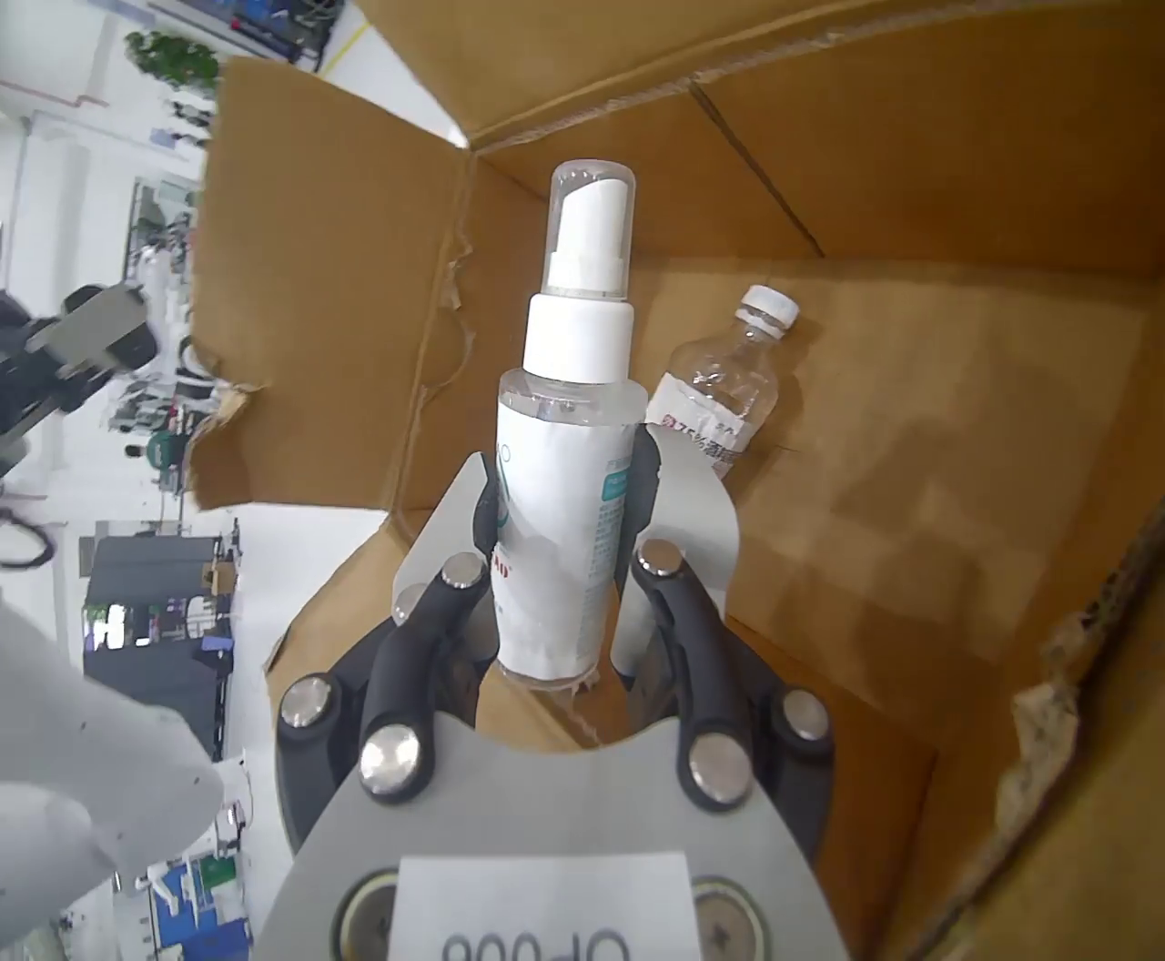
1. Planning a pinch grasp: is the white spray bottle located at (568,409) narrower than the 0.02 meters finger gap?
nope
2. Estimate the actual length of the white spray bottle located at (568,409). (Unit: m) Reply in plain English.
0.132 meters end to end.
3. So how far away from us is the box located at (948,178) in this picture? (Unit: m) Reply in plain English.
It's 0.139 meters away.
